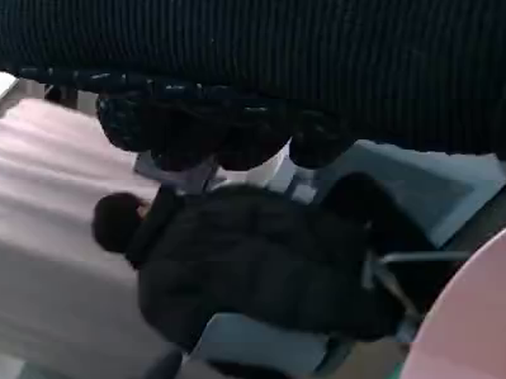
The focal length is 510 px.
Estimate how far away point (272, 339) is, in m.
1.174
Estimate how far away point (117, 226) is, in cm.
140.9
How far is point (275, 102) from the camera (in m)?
0.071
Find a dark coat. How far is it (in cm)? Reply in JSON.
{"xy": [241, 249], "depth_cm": 118.5}
